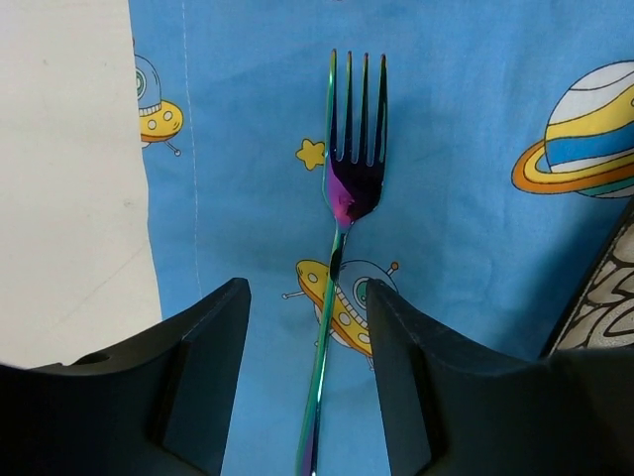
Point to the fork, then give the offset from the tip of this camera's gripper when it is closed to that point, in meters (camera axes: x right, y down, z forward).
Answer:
[355, 169], offset (0.019, -0.044, -0.007)

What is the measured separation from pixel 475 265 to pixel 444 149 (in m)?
0.043

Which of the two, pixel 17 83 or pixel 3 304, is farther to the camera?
pixel 3 304

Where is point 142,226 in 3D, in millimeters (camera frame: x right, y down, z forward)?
(-89, -9, 194)

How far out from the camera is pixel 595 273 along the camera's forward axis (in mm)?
109

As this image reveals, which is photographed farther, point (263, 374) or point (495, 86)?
point (263, 374)

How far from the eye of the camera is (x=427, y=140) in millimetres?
132

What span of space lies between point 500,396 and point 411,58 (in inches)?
4.44

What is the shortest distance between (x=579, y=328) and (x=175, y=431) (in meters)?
0.116

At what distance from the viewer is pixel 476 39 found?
0.118m

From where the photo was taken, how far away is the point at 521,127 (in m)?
0.120

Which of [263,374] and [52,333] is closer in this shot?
[263,374]

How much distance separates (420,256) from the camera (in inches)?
5.73

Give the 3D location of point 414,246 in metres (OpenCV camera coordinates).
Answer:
(0.035, 0.001, 0.145)

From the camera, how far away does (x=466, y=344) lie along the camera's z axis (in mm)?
83

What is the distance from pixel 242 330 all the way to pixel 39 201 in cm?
16.2

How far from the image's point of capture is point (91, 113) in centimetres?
18.3

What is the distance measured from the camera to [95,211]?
203 mm
